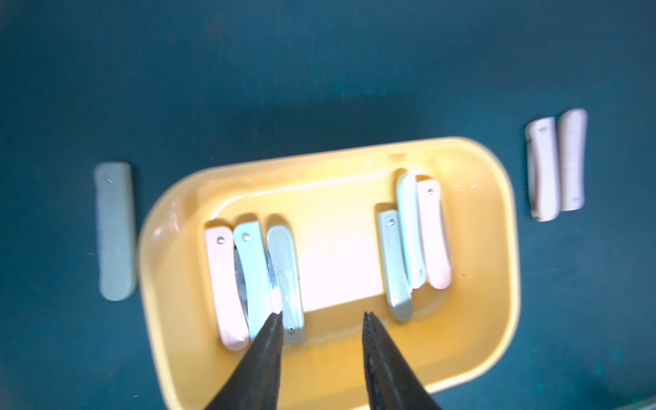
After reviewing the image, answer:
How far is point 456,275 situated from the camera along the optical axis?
21.6 cm

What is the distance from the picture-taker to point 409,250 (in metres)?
0.209

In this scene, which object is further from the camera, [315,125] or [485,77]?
[485,77]

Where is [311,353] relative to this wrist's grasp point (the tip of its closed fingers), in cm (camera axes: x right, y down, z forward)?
(-1.2, 7.3, 10.1)

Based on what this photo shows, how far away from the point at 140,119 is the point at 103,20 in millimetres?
72

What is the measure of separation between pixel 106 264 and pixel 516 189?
0.377m

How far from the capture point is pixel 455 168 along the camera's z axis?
18.0cm

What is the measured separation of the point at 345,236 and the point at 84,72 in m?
0.237

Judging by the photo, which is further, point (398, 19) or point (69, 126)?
point (398, 19)

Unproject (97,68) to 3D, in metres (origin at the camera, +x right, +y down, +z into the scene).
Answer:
(-0.173, -0.093, 0.174)

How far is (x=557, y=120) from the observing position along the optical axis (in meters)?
0.241

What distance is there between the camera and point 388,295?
0.212m

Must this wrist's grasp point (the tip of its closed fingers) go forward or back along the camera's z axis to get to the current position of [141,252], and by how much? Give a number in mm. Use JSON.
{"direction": "forward", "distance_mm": 32}

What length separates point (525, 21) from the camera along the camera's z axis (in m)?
0.229

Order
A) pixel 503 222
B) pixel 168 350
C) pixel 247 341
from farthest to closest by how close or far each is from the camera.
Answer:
1. pixel 247 341
2. pixel 503 222
3. pixel 168 350

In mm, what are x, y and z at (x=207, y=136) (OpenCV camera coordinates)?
(-96, -49, 188)

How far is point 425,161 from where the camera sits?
0.186 metres

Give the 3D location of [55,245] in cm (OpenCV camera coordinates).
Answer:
(-20.6, 3.3, 17.5)

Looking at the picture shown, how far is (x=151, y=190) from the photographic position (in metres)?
0.184

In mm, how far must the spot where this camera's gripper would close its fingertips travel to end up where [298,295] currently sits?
106

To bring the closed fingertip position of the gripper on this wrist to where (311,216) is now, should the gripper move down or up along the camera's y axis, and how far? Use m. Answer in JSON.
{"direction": "up", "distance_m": 0.036}

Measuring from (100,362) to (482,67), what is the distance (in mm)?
417

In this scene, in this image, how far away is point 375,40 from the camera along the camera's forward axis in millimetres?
206

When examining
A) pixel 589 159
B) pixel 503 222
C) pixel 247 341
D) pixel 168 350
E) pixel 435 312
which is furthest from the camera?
pixel 589 159

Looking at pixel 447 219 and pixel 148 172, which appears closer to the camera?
pixel 148 172

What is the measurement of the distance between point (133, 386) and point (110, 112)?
20.9 cm

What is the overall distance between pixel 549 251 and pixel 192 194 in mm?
347
